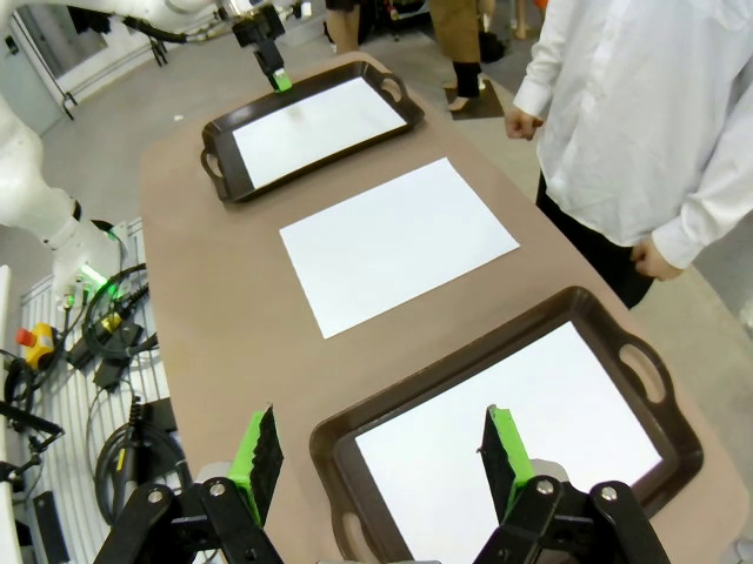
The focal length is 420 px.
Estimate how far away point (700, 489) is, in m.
0.359
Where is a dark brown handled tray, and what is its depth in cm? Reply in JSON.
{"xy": [341, 467], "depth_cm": 45.1}
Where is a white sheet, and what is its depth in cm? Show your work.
Pixel: (395, 241)
Opposite edges: (301, 285), (482, 202)
Size in the image = sqrt((482 - 301)**2 + (285 - 202)**2) = 199 px
Actual size ~ 29.4 cm
Depth = focal length * actual size / size in the image = 420 * 29.4 / 199 = 62.1 cm
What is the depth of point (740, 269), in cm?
139.1
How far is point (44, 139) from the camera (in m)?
3.106
